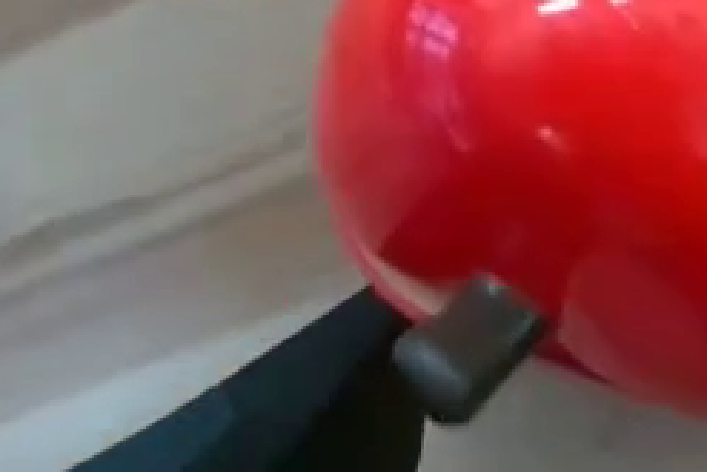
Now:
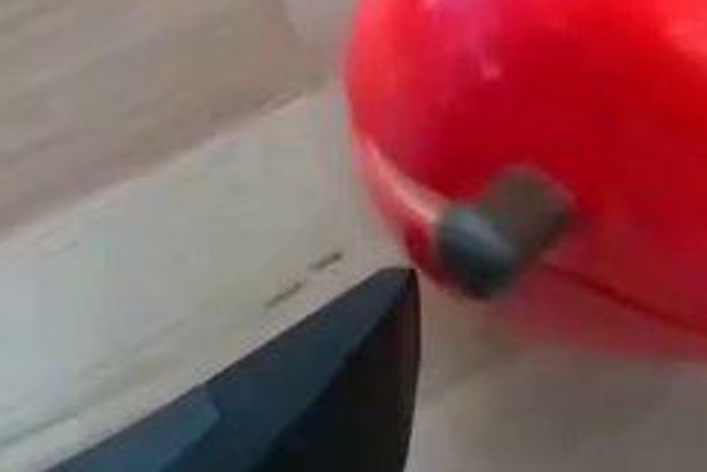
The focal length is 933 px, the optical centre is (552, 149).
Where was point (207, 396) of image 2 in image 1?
on the gripper
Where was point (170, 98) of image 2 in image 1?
out of view
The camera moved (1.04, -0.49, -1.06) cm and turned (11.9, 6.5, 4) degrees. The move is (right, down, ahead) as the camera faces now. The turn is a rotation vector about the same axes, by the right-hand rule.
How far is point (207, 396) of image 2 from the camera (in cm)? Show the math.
Same point in image 1: it moves with the camera, so can't triangulate
Depth by eye ~ 7.3 cm
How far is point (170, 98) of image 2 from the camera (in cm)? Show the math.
Same point in image 1: out of view, so can't triangulate
Depth by eye ~ 12.6 cm
